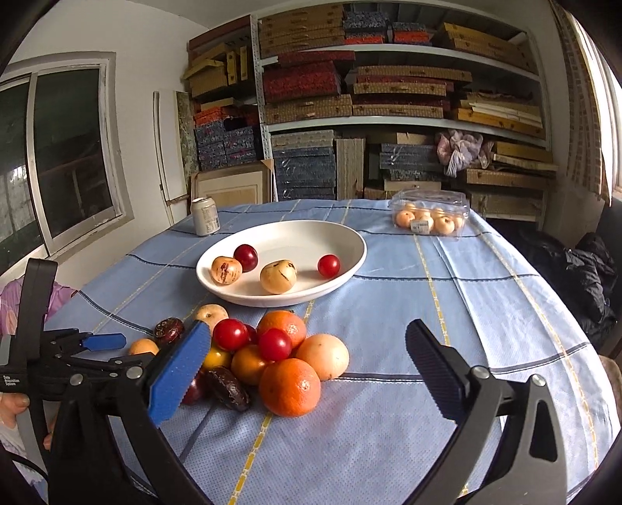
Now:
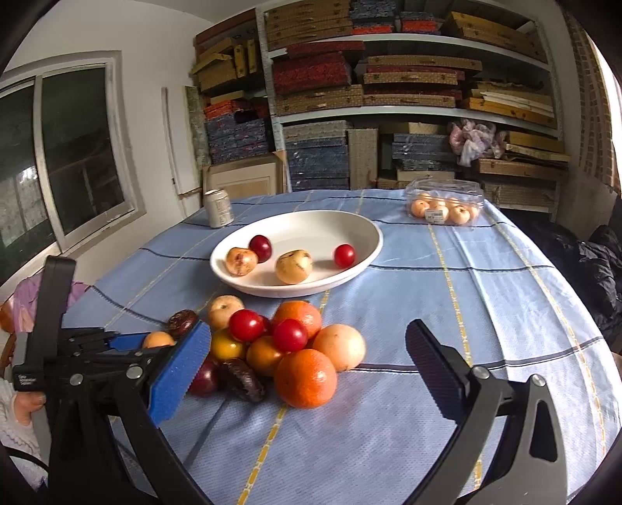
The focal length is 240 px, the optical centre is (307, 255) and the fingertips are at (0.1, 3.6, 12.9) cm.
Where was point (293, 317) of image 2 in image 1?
[278, 327]
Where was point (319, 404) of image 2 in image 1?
[304, 412]
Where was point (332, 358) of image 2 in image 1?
[316, 367]
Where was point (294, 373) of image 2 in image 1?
[278, 382]
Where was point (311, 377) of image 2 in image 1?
[296, 386]
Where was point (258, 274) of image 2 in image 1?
[243, 283]
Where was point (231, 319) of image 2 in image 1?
[216, 328]
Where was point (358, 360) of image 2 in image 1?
[342, 369]
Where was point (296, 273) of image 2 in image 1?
[281, 283]
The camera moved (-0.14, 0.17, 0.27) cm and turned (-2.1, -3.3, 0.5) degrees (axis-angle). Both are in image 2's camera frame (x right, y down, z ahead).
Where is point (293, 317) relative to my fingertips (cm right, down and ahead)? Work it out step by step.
Match in image 1: (278, 327)
Lens distortion: small
Corrected for the turn = (278, 327) rotated by (2.1, 3.3, -0.5) degrees = (293, 317)
Disparity in x = 293 - 293 = 0 px, too small to triangulate
Estimated depth ≈ 20.7 cm
Right of the camera ≈ -1.2 cm
Down from the camera ≈ 5.5 cm
Offset = (right, down, depth) - fingertips = (-1.2, 5.5, 20.7) - (0.1, 3.6, 12.9) = (-1.3, 1.9, 7.8) cm
Between the fingers? no
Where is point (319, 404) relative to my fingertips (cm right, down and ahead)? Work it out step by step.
Match in image 1: (304, 412)
Lens distortion: too large to triangulate
Estimated depth ≈ 14.8 cm
Right of the camera ≈ 0.9 cm
Down from the camera ≈ 10.7 cm
Offset = (right, down, depth) - fingertips = (0.9, 10.7, 14.8) - (0.1, 3.6, 12.9) = (0.8, 7.1, 1.9) cm
Between the fingers? no
